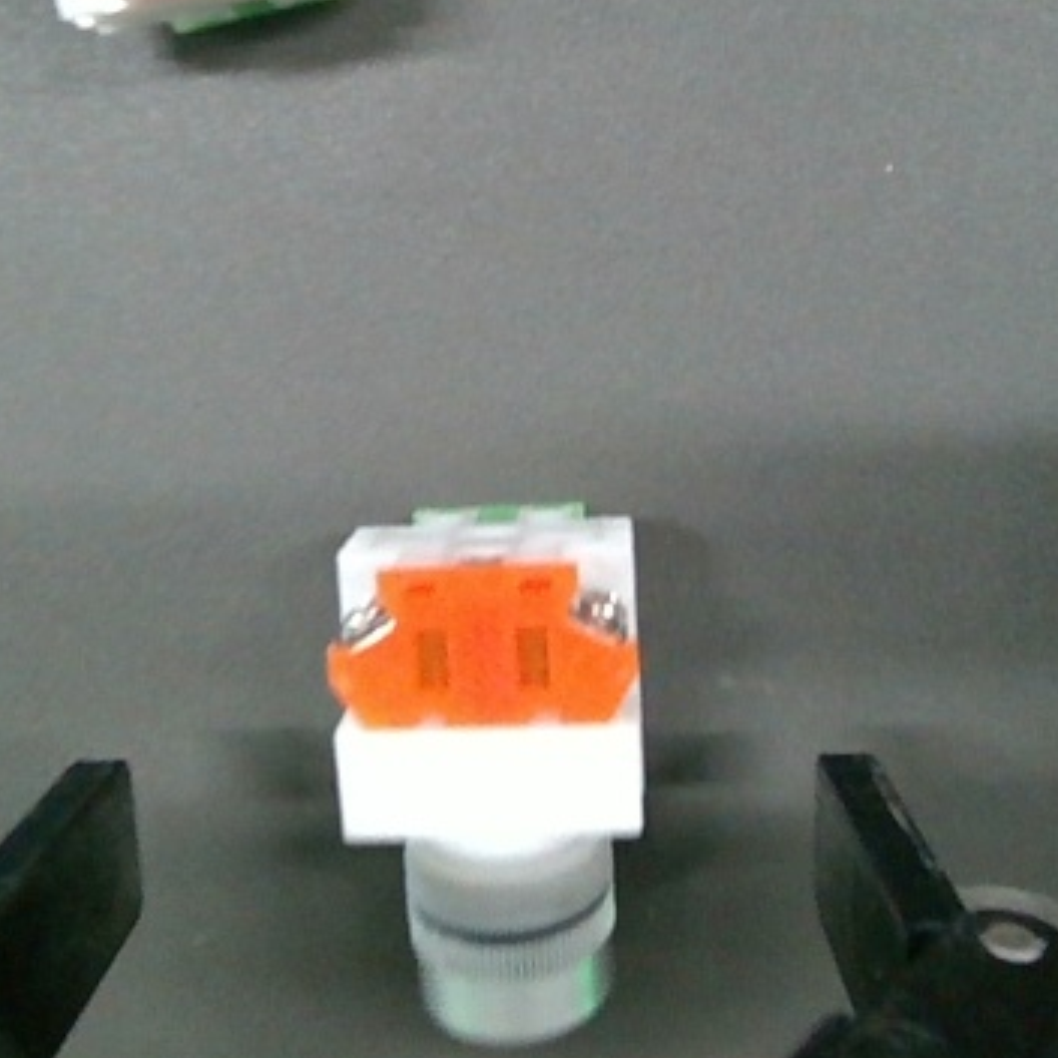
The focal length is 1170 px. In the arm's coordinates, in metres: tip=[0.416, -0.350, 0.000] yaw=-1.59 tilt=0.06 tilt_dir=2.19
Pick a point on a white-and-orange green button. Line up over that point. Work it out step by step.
White-and-orange green button: at (482, 758)
Where the gripper would land: (480, 834)
Gap right in the picture ~ 0.003 m
Gap up in the picture ~ 0.021 m
Picture right, in the arm's axes = (cos(yaw), sin(yaw)) = (cos(-1.59), sin(-1.59)) = (-0.019, -1.000)
Picture up, in the arm's axes = (-sin(yaw), cos(yaw)) = (1.000, -0.019)
Move = gap right * picture right + gap up * picture up = 0.003 * (-0.019, -1.000) + 0.021 * (1.000, -0.019) = (0.021, -0.003) m
Target = tip + move = (0.416, -0.350) + (0.021, -0.003) = (0.437, -0.353) m
Length of the move = sqrt(0.021**2 + (-0.003)**2) = 0.021 m
Lined up already (within 0.02 m)? 0.021 >= 0.02, so no
